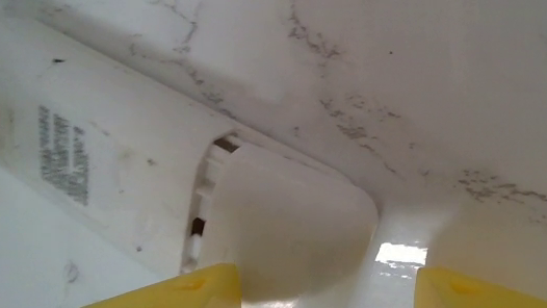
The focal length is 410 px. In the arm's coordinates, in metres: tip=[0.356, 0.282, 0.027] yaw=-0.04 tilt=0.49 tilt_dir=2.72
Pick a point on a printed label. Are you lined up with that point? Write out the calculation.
Printed label: at (62, 153)
Going straight down, the gripper lands at: (327, 286)
Error right in the picture ≈ -0.082 m
Error up in the picture ≈ 0.023 m
Picture right, in the arm's axes = (cos(yaw), sin(yaw)) = (cos(-0.04), sin(-0.04)) = (0.999, -0.040)
Picture up, in the arm's axes = (-sin(yaw), cos(yaw)) = (0.040, 0.999)
Move = error right × picture right + error up × picture up = -0.082 × (0.999, -0.040) + 0.023 × (0.040, 0.999) = (-0.081, 0.026) m
Goal = tip + move = (0.356, 0.282) + (-0.081, 0.026) = (0.275, 0.308) m
Distance to move = √((-0.081)² + 0.026²) = 0.085 m
Lined up (within 0.02 m)? 0.085 ≥ 0.02, so no
